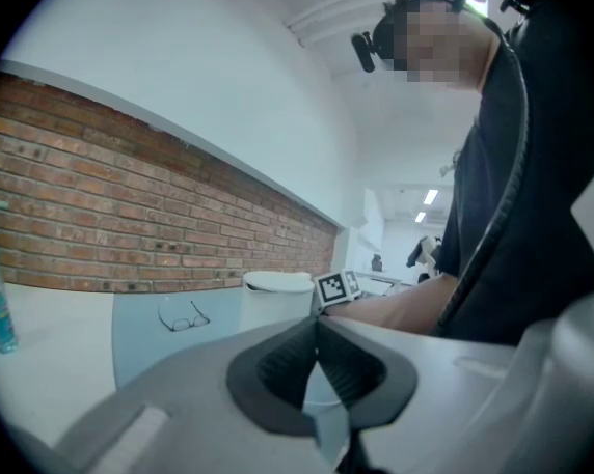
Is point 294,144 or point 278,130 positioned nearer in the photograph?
point 278,130

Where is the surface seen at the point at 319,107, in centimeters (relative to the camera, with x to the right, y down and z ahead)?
(19.1, -122.2, 121.3)

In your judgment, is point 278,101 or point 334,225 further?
point 334,225

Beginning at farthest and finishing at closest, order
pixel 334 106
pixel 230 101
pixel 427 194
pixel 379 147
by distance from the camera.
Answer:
pixel 427 194 → pixel 379 147 → pixel 334 106 → pixel 230 101

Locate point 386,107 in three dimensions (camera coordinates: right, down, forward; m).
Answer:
(1.281, -1.921, 1.687)

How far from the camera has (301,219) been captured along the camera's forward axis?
1408 millimetres

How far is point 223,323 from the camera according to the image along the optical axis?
500 millimetres

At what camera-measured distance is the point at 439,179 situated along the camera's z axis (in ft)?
5.046

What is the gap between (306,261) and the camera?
1.540 metres

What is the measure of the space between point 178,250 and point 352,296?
0.741 meters

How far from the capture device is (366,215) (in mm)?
2075

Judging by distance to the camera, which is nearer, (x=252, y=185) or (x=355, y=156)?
(x=252, y=185)

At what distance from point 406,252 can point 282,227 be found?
16.491 feet

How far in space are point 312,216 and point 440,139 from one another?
227.0 cm

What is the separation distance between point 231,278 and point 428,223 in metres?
5.904

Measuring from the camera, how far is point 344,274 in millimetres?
308

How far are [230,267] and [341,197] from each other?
143.8 cm

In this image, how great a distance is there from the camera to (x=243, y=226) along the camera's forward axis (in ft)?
3.016

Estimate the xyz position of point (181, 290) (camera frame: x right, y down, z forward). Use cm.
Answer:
(-55.6, 25.5, 63.9)

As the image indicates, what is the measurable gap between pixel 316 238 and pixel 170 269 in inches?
51.72

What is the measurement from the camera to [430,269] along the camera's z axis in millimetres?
658

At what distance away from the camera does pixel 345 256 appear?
2024mm

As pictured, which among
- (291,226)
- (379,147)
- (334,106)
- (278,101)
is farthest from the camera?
(379,147)
